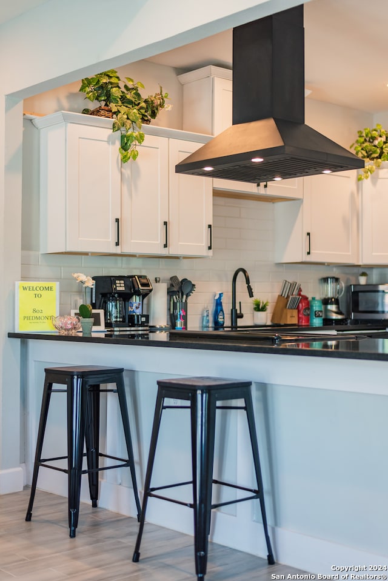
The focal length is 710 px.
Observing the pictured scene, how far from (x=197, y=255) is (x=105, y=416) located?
4.97ft

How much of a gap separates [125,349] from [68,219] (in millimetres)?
1082

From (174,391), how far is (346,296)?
12.4ft

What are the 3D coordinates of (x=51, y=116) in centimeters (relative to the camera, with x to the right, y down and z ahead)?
(-87, -106, 437)

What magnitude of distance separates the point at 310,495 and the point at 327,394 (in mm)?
422

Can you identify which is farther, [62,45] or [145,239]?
[145,239]

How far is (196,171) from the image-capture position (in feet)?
12.3

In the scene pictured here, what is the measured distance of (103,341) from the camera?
3.57 m

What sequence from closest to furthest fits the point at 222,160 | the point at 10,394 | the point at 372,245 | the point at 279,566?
the point at 279,566, the point at 222,160, the point at 10,394, the point at 372,245

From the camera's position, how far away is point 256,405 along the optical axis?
309 centimetres

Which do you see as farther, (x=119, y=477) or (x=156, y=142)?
(x=156, y=142)

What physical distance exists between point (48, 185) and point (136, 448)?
1.78m

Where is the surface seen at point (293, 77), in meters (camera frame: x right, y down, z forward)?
(0.52, -1.12, 3.74)

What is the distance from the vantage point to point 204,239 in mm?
4992

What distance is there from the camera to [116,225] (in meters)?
4.55

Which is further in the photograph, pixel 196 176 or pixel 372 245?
pixel 372 245

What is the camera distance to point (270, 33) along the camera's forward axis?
3664mm

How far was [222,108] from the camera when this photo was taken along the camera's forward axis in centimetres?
507

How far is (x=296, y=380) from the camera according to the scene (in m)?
2.91

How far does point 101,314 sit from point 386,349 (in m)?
2.22

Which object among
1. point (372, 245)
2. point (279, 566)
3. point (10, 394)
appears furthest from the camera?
point (372, 245)

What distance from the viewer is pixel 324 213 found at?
19.0 ft

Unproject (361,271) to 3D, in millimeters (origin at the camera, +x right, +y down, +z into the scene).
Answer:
(1557, -180, 6629)
